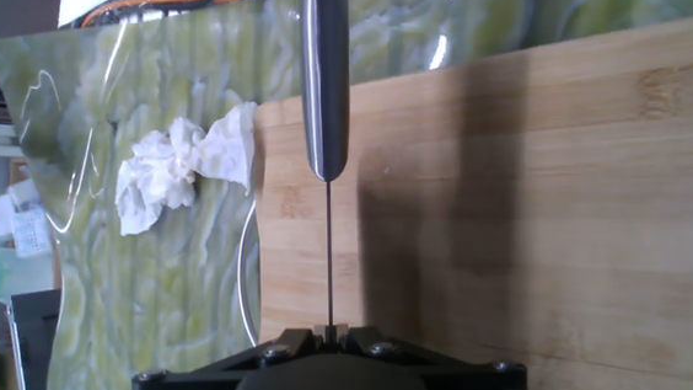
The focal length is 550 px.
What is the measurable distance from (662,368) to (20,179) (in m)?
1.89

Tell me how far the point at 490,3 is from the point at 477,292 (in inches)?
5.74

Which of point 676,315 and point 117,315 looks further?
point 117,315

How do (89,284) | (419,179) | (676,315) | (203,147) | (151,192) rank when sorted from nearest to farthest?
1. (676,315)
2. (419,179)
3. (203,147)
4. (151,192)
5. (89,284)

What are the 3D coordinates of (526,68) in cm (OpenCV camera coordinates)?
(8.3, -5.8, 25.5)

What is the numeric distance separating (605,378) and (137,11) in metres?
0.46

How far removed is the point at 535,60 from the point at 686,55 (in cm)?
5.9

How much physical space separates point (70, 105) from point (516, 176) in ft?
1.49

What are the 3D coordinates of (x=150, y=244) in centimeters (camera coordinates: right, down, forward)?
(-17.4, 4.3, 49.2)

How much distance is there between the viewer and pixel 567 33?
0.853 feet

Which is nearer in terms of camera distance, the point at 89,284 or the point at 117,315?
the point at 117,315

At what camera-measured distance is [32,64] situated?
20.30 inches

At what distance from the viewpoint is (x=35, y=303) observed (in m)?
0.82

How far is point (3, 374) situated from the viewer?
196.8 cm

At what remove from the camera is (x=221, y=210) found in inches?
16.84

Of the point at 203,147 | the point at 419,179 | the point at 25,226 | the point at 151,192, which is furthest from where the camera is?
the point at 25,226

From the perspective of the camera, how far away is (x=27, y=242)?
1.56m

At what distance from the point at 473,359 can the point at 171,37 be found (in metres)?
0.35

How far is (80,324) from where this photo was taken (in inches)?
22.75

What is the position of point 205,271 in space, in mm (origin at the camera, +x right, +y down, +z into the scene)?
(-112, 60, 441)

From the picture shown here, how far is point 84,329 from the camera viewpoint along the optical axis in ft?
1.88

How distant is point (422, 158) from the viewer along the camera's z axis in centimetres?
29.1

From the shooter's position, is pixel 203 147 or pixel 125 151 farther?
pixel 125 151
